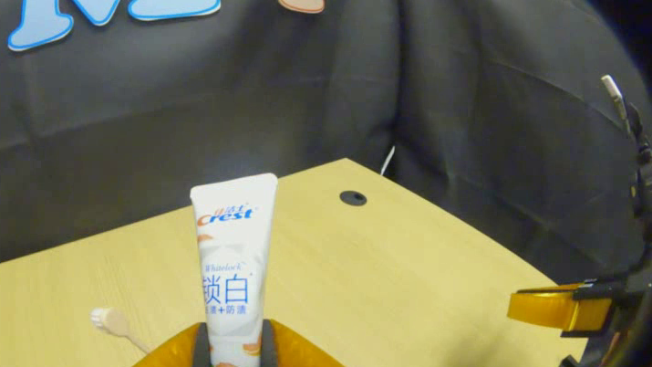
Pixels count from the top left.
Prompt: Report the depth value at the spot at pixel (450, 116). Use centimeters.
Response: 78.7

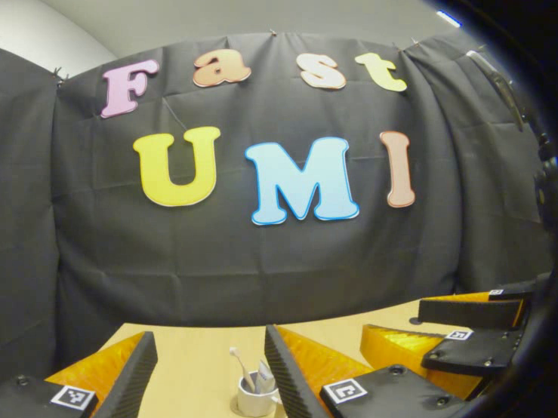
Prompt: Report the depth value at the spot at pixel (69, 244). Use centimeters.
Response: 71.2

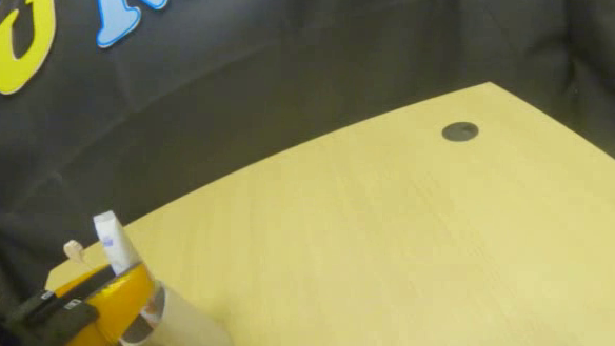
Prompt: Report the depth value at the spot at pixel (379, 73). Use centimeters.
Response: 62.8

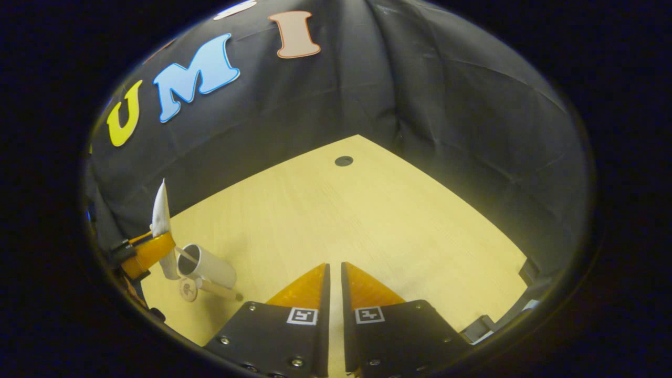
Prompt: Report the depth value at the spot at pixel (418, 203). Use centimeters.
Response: 35.2

